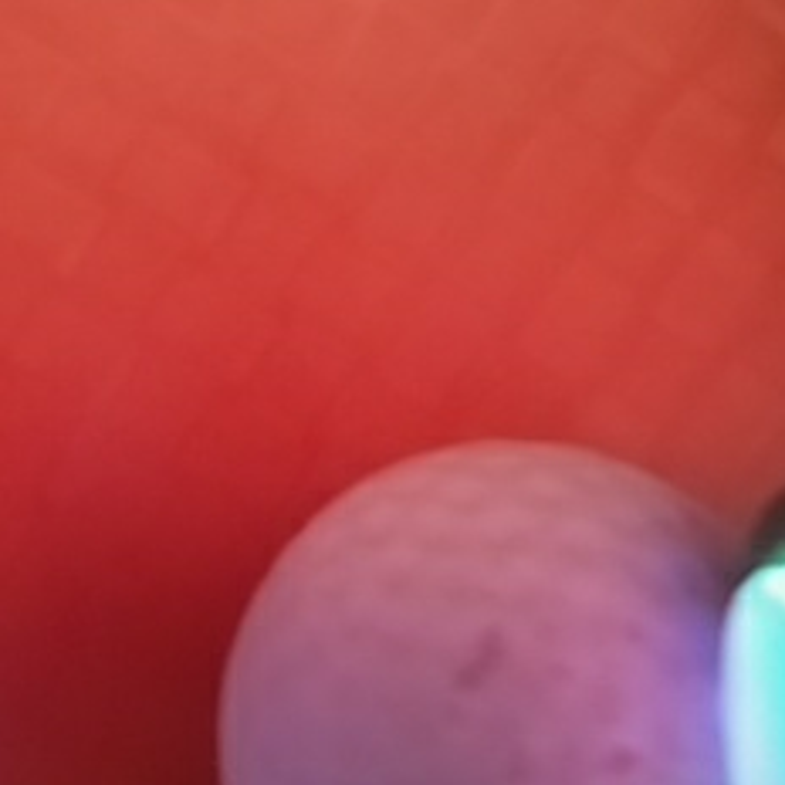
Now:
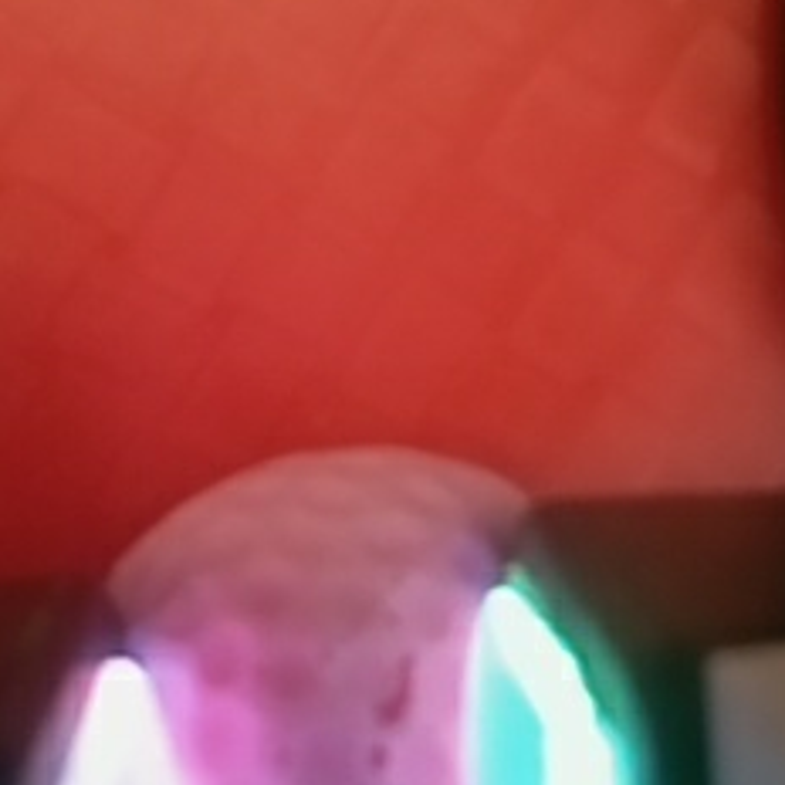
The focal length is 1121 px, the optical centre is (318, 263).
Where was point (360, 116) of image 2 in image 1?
[540, 128]
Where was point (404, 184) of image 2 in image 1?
[573, 183]
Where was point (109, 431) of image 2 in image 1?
[331, 372]
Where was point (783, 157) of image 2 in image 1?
out of view
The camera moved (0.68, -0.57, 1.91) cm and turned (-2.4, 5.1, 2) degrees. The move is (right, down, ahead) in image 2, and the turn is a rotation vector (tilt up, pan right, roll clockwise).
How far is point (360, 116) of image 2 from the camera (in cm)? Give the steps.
In image 1: (540, 128)
Lens distortion: small
Without the rotation = (540, 128) rotated by (2.4, -5.1, -2) degrees = (433, 76)
Disparity in x = 433 − 360 = 73 px
Pixels from centre = 433 − 318 = 115 px
Depth = (focal length × move right − pixels from centre × move ahead) ÷ disparity = (1121 × 0.68 − 115 × 1.91) ÷ 73 = (762.28 − 219.65) ÷ 73 = 542.63 ÷ 73 = 7.4 cm
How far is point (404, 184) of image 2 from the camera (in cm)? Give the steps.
In image 1: (573, 183)
Lens distortion: small
Without the rotation = (573, 183) rotated by (2.4, -5.1, -2) degrees = (467, 130)
Disparity in x = 467 − 404 = 63 px
Pixels from centre = 467 − 318 = 149 px
Depth = (focal length × move right − pixels from centre × move ahead) ÷ disparity = (1121 × 0.68 − 149 × 1.91) ÷ 63 = (762.28 − 284.59) ÷ 63 = 477.69 ÷ 63 = 7.6 cm
